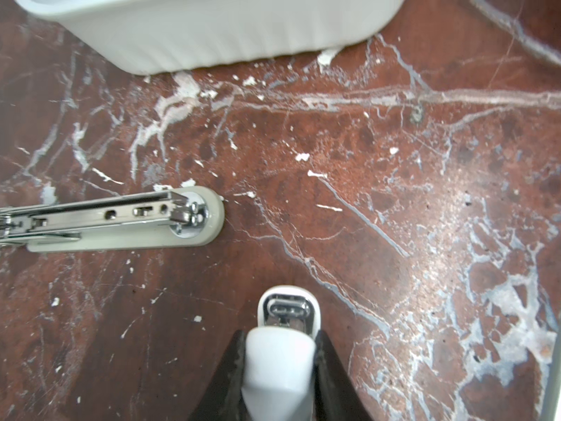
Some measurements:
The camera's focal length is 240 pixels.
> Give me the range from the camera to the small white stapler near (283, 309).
10.3 cm
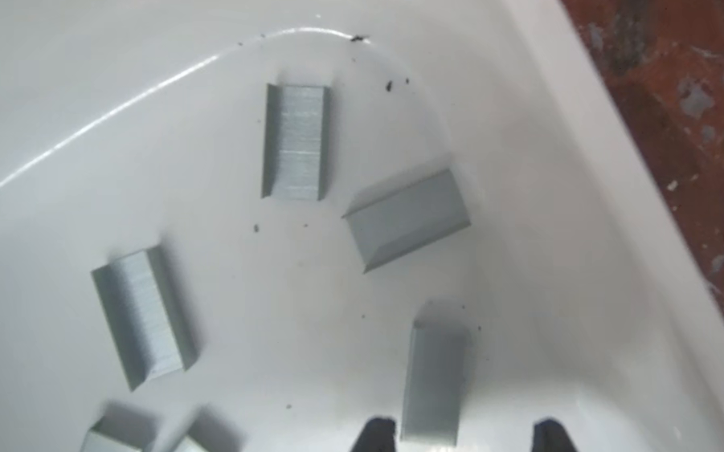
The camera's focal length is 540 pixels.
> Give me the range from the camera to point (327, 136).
12.4 cm
